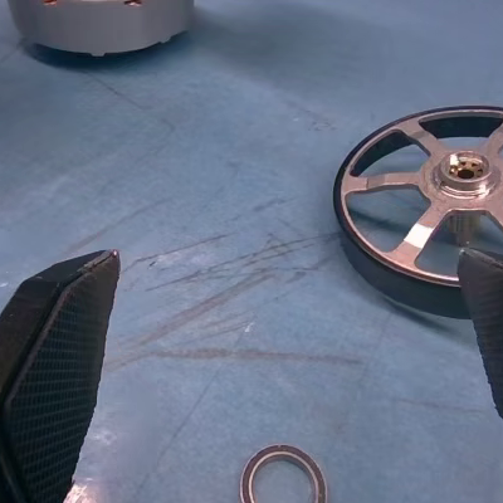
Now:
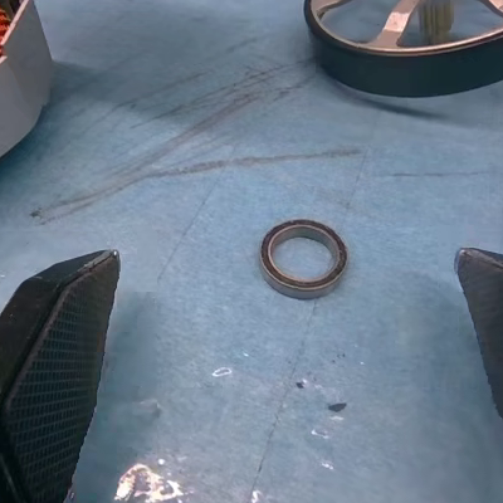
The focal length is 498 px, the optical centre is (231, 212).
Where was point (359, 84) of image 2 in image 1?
[373, 282]
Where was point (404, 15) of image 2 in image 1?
[427, 230]
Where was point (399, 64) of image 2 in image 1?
[413, 283]
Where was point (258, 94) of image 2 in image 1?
[274, 271]
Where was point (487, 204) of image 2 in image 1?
[477, 455]
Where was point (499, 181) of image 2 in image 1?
[495, 427]
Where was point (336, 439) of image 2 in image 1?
out of view
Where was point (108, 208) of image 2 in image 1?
[108, 386]
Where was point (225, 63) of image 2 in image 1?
[249, 225]
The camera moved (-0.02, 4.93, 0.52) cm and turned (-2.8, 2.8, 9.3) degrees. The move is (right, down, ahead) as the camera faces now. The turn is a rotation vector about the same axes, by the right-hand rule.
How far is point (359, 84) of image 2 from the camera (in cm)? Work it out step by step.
In image 1: (373, 282)
Lens distortion: small
With the camera's turn undone = (373, 282) rotated by (2.8, -2.8, -9.3) degrees = (354, 235)
Parallax in y = 235 - 84 = 151 px
Pixels from centre = 235 - 212 = 23 px
Depth = (focal length × move down - pixels from centre × move ahead) / parallax = (498 × 4.93 - 23 × 0.52) / 151 = (2455.14 - 11.96) / 151 = 2443.18 / 151 = 16.2 cm
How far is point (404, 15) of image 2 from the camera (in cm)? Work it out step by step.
In image 1: (427, 230)
Lens distortion: small
With the camera's turn undone = (427, 230) rotated by (2.8, -2.8, -9.3) degrees = (398, 176)
Parallax in y = 176 - 15 = 161 px
Pixels from centre = 176 - 212 = -36 px
Depth = (focal length × move down - pixels from centre × move ahead) / parallax = (498 × 4.93 - (-36) × 0.52) / 161 = (2455.14 - (-18.72)) / 161 = 2473.86 / 161 = 15.4 cm
